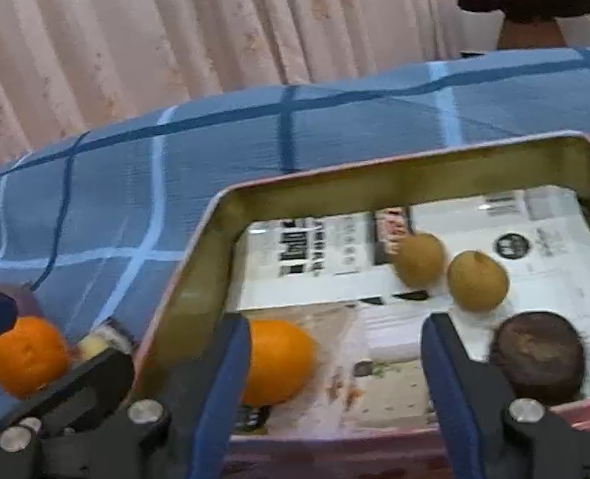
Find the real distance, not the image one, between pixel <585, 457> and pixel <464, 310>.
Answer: 0.126 m
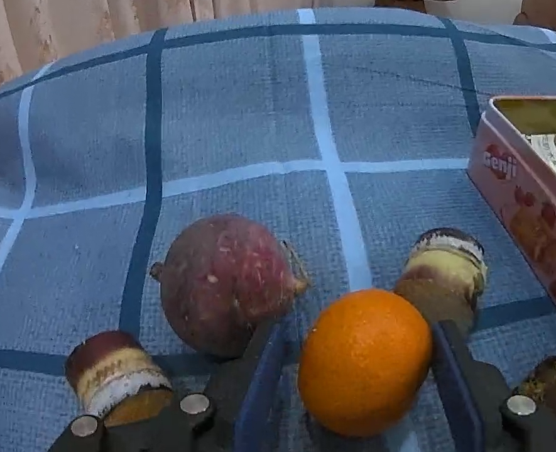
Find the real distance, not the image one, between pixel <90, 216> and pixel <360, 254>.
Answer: 0.155 m
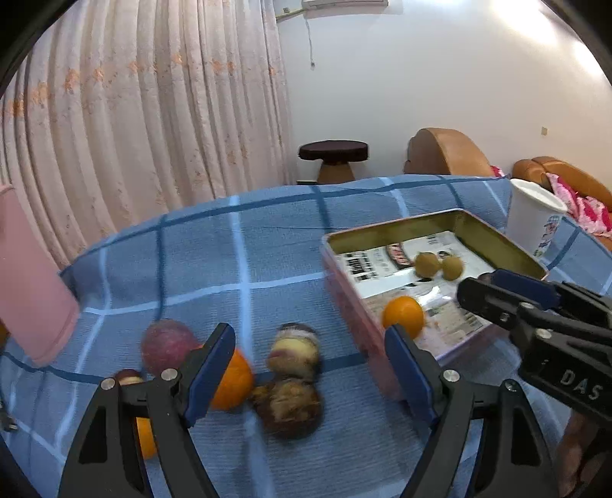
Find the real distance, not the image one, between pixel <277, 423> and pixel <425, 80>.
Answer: 2.597 m
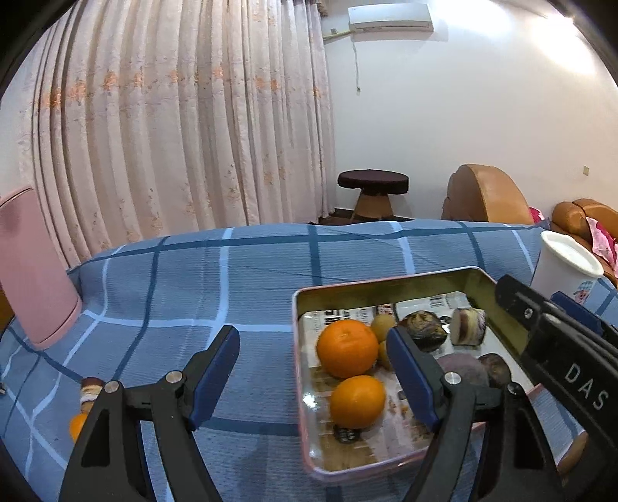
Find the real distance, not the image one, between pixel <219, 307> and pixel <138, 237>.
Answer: 0.878 m
